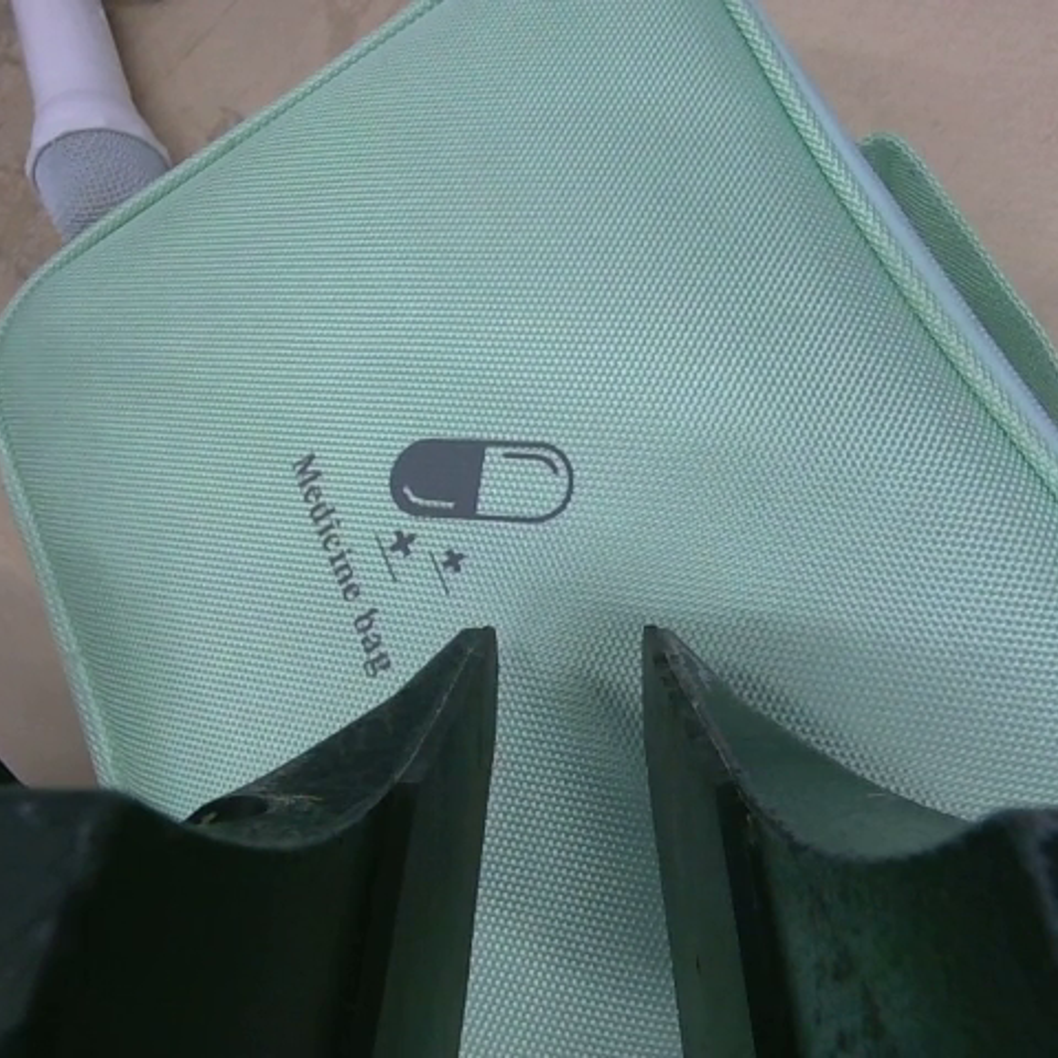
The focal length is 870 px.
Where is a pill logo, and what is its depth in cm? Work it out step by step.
Pixel: (439, 479)
Opposite edges: (479, 519), (483, 442)
Size in pixels = √((483 - 479)² + (519 - 442)²) = 77 px
True size ≈ 1.6 cm
Depth = focal length · true size / size in pixels = 870 · 1.6 / 77 = 18.1 cm
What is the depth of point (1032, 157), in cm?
26.0
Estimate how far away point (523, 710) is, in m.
0.166
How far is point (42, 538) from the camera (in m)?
0.220
